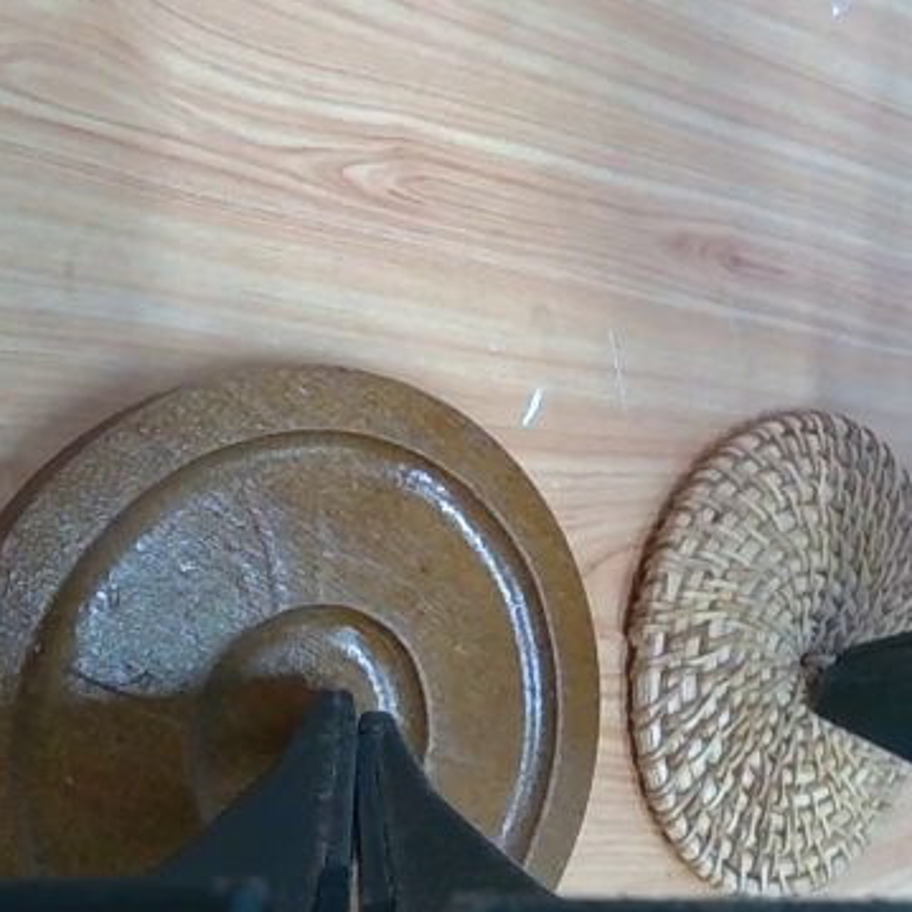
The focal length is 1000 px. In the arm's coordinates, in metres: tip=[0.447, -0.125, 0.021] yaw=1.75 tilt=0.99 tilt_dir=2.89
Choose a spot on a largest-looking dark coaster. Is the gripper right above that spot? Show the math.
Largest-looking dark coaster: pixel (268, 539)
Going straight down, the gripper lands at: (326, 718)
Gap right in the image ≈ -0.016 m
Gap up in the image ≈ 0.027 m
Image right, in the arm's axes = (cos(yaw), sin(yaw)) = (cos(1.75), sin(1.75)) = (-0.178, 0.984)
Image up, in the arm's axes = (-sin(yaw), cos(yaw)) = (-0.984, -0.178)
Move = gap right * image right + gap up * image up = -0.016 * (-0.178, 0.984) + 0.027 * (-0.984, -0.178) = (-0.024, -0.021) m
Target = tip + move = (0.447, -0.125) + (-0.024, -0.021) = (0.423, -0.146) m
Length of the move = sqrt((-0.024)^2 + (-0.021)^2) = 0.032 m
Lined up (within 0.02 m)? 0.032 >= 0.02, so no
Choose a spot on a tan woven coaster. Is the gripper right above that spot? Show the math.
Tan woven coaster: pixel (791, 555)
Going straight down, the gripper lands at: (326, 718)
Gap right in the image ≈ 0.110 m
Gap up in the image ≈ 0.030 m
Image right, in the arm's axes = (cos(yaw), sin(yaw)) = (cos(1.75), sin(1.75)) = (-0.178, 0.984)
Image up, in the arm's axes = (-sin(yaw), cos(yaw)) = (-0.984, -0.178)
Move = gap right * image right + gap up * image up = 0.110 * (-0.178, 0.984) + 0.030 * (-0.984, -0.178) = (-0.049, 0.103) m
Target = tip + move = (0.447, -0.125) + (-0.049, 0.103) = (0.398, -0.022) m
Length of the move = sqrt((-0.049)^2 + 0.103^2) = 0.114 m
Lined up (within 0.02 m)? 0.114 >= 0.02, so no
